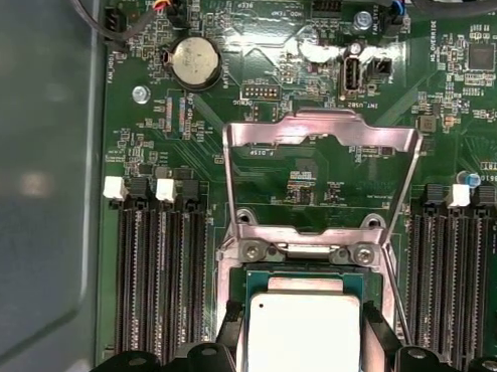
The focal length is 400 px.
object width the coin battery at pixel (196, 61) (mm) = 23
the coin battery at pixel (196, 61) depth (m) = 0.167
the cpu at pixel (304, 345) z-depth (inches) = 5.8
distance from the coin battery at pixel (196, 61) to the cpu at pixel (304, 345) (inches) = 4.8
